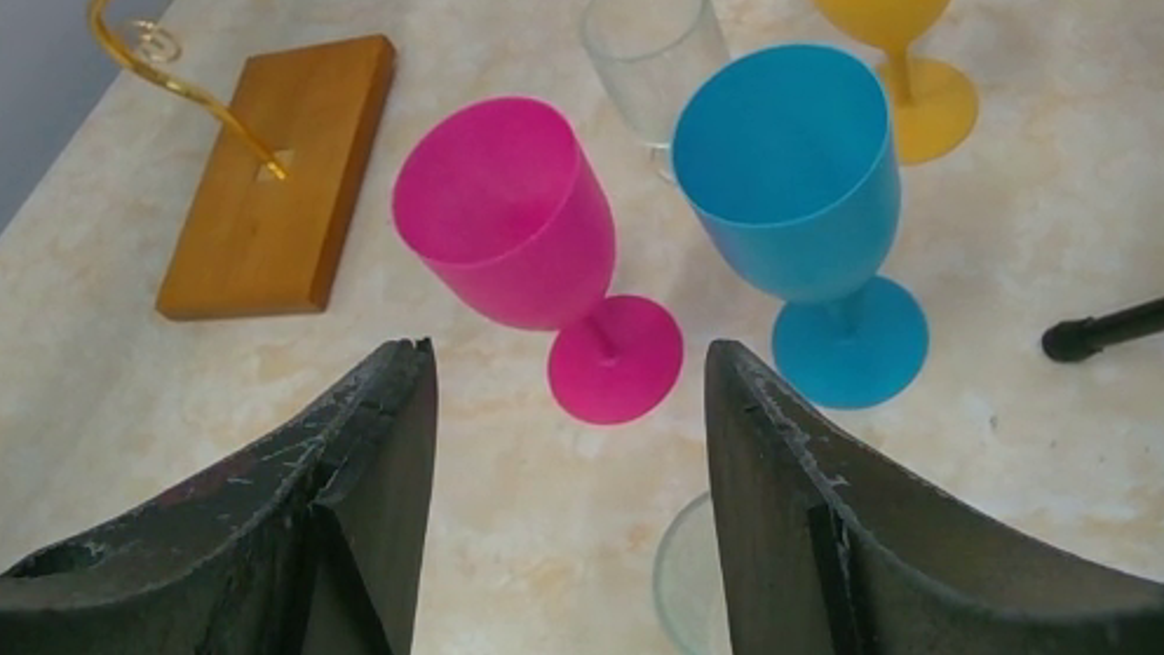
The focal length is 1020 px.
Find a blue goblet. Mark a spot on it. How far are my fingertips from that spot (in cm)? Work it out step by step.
Where the fingertips would meet: at (562, 361), depth ≈ 14.9 cm
Blue goblet: at (784, 172), depth ≈ 42.6 cm
Forward = object depth - fingertip depth = 42.6 - 14.9 = 27.7 cm
Right of the fingertips ≈ 8.6 cm
Down from the fingertips ≈ -4.1 cm
Distance = √(forward² + right² + down²) = √(27.7² + 8.6² + (-4.1)²) = 29.3 cm
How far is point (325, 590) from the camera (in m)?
0.086
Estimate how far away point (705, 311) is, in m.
0.533
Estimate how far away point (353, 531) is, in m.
0.095
